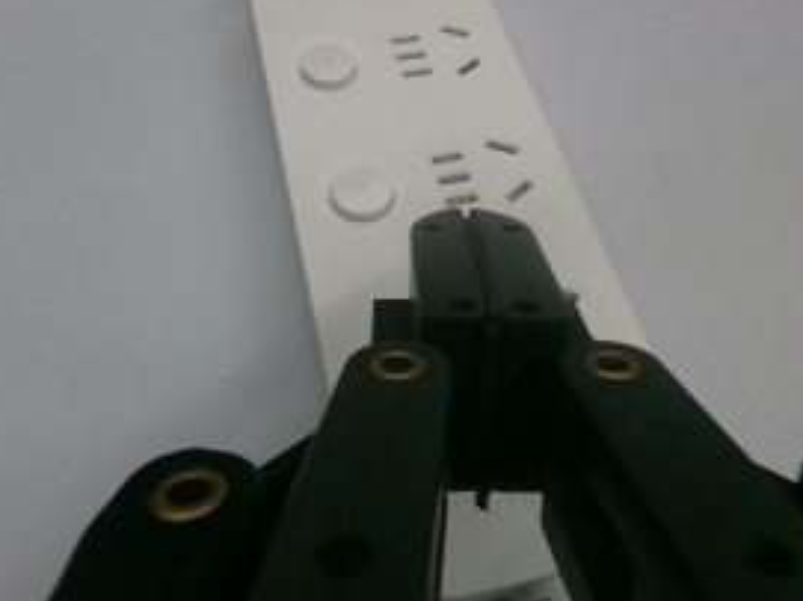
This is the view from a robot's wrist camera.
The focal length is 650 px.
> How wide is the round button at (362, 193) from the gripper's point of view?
around 15 mm
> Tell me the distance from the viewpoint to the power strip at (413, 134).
around 164 mm
